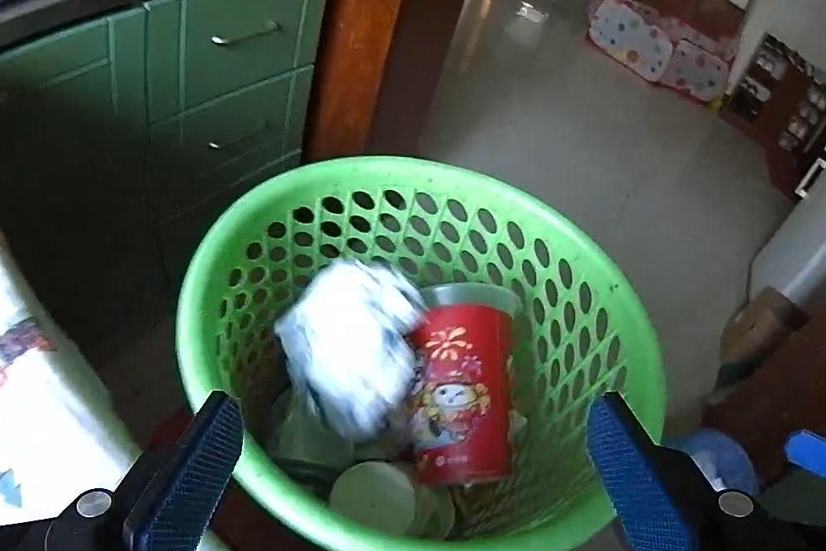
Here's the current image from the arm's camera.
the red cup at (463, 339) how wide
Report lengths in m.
approximately 0.054 metres
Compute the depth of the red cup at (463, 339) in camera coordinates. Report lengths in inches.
approximately 11.6 inches
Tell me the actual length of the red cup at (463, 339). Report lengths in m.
approximately 0.119 metres
